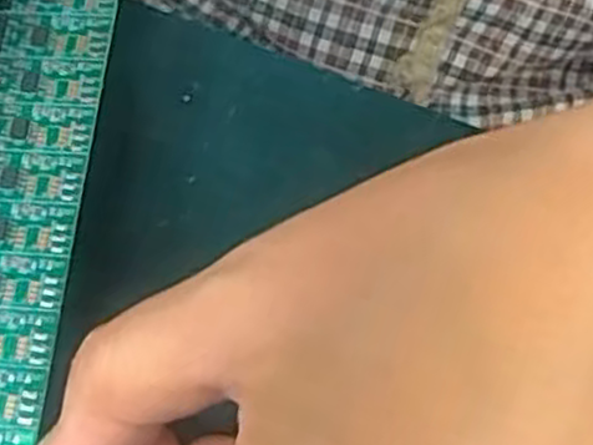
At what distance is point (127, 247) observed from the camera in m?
0.21

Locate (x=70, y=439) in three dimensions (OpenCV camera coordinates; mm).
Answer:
(-40, 39, 159)

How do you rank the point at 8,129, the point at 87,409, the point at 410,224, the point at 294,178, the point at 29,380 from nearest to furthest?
1. the point at 410,224
2. the point at 87,409
3. the point at 29,380
4. the point at 8,129
5. the point at 294,178

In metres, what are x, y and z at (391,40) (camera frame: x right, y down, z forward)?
(0.031, -0.060, 0.296)

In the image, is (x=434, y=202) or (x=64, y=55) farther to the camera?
(x=64, y=55)

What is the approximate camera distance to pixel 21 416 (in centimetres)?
17.8

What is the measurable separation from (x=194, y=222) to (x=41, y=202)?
3.9 centimetres

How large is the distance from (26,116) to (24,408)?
0.07 metres

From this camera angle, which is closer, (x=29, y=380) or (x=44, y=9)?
(x=29, y=380)

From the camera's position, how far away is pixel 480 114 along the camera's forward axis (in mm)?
317

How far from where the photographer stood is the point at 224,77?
9.07 inches

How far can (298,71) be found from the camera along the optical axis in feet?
0.76

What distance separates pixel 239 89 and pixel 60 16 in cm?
4.7

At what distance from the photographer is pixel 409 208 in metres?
0.13

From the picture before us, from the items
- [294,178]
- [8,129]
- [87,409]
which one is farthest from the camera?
[294,178]

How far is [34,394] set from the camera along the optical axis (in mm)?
180

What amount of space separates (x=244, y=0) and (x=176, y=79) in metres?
0.07

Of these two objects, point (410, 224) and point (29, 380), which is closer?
point (410, 224)

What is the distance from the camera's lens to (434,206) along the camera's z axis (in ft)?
0.43

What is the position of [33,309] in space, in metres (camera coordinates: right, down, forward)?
(-0.055, 0.018, 0.186)

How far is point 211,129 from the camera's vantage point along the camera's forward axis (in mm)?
225

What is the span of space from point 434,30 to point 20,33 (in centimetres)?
13.7
